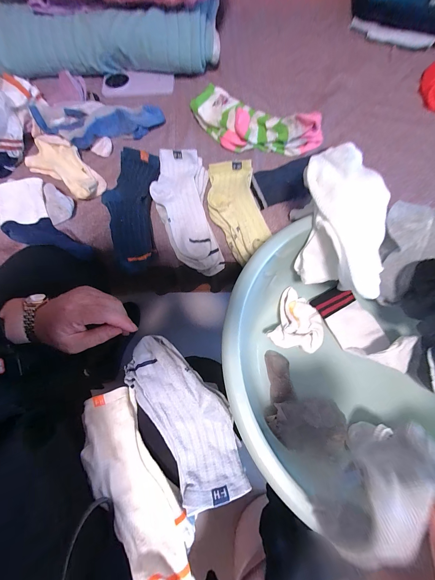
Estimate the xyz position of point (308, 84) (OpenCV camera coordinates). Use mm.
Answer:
(205, -463, 549)

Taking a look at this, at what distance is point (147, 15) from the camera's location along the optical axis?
49.0 cm

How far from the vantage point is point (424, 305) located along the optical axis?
329mm

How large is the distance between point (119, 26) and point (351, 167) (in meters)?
0.566

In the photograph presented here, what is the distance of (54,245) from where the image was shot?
15.45 inches

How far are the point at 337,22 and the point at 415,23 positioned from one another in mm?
176

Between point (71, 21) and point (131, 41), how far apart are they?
0.386 ft

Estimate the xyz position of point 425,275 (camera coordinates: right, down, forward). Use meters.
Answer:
(0.275, -0.019, 0.323)

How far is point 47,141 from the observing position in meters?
0.474

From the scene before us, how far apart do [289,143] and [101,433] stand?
0.554 meters

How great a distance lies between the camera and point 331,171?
305 mm

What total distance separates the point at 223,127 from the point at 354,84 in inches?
13.38

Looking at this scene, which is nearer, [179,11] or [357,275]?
[357,275]

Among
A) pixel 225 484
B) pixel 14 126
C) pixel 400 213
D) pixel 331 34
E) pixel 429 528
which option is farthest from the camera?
pixel 331 34

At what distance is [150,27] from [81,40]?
0.142m

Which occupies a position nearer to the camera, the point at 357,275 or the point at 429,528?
the point at 429,528

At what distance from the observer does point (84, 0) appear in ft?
1.565

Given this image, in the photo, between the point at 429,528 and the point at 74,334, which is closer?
the point at 429,528

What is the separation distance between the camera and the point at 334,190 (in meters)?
0.302

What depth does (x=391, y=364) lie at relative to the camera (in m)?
0.379

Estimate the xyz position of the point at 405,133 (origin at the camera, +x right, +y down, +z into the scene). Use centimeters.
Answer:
(38.7, -32.2, 50.3)

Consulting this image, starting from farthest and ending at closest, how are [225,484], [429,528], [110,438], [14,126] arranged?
[14,126] > [110,438] > [225,484] > [429,528]

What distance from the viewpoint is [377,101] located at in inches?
21.04
